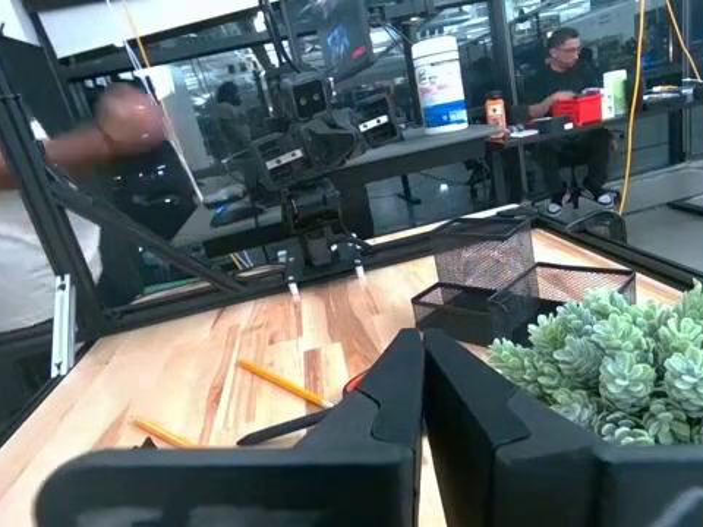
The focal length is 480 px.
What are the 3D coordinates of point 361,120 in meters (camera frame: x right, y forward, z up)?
(0.013, 0.599, 0.179)

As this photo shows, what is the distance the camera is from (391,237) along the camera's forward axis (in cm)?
91.3

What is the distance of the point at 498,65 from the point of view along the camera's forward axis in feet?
10.679

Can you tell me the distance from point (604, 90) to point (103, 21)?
329.6 centimetres

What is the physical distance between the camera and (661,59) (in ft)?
9.691

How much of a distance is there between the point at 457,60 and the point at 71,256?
878mm

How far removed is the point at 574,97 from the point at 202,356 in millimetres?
2349

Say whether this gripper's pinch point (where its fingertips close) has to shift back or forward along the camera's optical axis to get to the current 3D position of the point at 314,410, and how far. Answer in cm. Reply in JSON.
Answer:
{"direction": "forward", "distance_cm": 32.6}

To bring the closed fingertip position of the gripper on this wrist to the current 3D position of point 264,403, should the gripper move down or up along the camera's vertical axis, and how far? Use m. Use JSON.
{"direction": "down", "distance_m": 0.117}

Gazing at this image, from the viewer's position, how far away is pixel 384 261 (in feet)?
2.523

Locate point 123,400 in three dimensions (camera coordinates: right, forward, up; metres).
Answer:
(-0.250, 0.538, -0.151)

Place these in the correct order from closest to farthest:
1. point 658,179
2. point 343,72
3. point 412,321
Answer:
point 412,321 → point 343,72 → point 658,179

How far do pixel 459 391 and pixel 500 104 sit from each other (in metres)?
2.603

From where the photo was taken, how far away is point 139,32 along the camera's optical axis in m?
3.585

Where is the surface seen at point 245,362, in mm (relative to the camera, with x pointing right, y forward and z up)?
(-119, 549, -112)

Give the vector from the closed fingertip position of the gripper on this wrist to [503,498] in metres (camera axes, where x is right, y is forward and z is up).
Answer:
(0.001, -0.053, -0.009)

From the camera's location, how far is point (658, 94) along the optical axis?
2329mm

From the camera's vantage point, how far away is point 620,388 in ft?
0.596

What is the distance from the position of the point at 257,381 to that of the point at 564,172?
2833mm

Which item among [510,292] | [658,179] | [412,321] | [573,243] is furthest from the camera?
[658,179]

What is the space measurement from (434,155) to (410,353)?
102.3cm

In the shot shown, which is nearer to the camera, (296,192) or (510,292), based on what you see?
(510,292)

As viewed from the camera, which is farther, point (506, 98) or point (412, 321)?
point (506, 98)

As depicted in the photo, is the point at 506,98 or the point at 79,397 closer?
the point at 79,397

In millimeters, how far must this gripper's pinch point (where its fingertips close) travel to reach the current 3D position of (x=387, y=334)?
443

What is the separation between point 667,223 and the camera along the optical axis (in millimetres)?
2811

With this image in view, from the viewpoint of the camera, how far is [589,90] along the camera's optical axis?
91.69 inches
